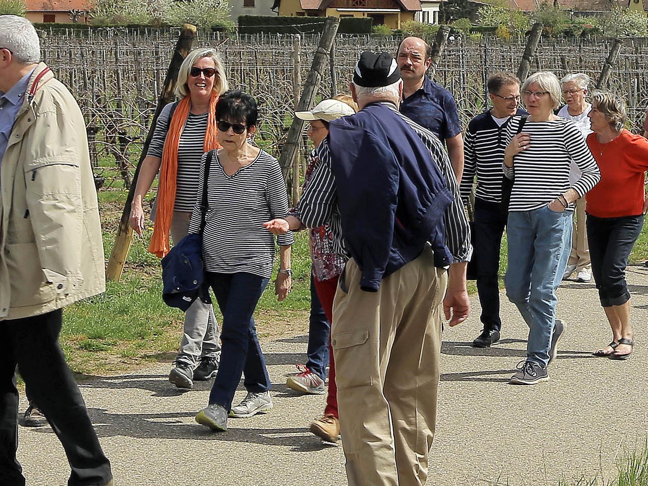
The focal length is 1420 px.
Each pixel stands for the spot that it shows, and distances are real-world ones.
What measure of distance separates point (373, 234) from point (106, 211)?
42.0ft

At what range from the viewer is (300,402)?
7379 millimetres

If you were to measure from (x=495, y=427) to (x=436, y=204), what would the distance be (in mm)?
2071

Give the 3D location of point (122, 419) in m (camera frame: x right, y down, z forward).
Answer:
(-0.98, 0.85, 6.95)

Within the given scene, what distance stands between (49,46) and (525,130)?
19.8 m

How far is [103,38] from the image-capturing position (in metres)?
31.8

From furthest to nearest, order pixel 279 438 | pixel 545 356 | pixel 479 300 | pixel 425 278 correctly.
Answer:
pixel 479 300 → pixel 545 356 → pixel 279 438 → pixel 425 278

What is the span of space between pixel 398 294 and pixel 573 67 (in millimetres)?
23625

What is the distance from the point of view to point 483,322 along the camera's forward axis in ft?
29.6

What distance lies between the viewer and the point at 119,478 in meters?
5.93

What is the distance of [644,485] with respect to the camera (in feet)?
17.8

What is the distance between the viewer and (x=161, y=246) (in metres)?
7.80

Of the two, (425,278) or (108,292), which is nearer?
(425,278)

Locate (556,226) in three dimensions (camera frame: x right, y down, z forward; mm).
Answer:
(1302, -90, 7925)

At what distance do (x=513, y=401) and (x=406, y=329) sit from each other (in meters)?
2.38

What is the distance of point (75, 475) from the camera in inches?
213

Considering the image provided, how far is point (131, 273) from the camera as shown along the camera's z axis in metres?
11.8

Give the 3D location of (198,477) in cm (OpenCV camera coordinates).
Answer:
(-52, 97, 595)

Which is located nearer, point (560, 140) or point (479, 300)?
point (560, 140)

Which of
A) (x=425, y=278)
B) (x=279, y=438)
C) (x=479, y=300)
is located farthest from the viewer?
(x=479, y=300)

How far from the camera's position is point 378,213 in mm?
4922

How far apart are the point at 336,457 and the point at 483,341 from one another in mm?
2883

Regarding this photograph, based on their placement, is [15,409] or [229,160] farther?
[229,160]
